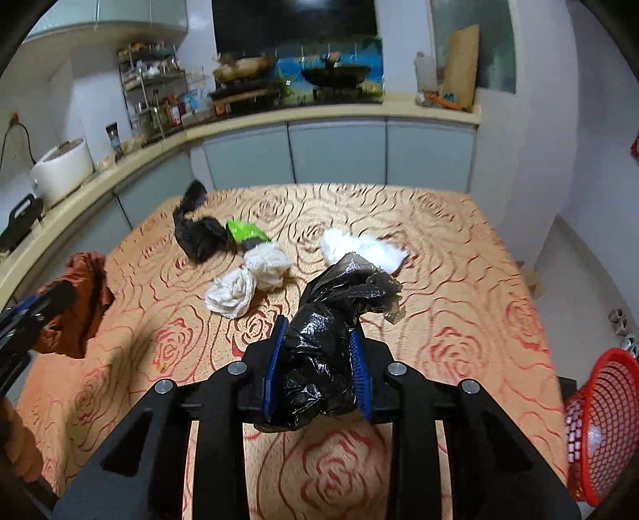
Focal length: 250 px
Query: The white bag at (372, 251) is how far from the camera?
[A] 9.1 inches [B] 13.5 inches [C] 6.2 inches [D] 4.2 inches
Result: A
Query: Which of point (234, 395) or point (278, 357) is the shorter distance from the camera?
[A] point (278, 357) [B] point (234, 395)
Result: B
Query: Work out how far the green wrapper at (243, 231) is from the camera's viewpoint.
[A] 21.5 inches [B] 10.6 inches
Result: B
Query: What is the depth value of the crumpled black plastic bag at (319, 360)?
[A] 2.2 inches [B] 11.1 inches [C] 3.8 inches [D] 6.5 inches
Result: C
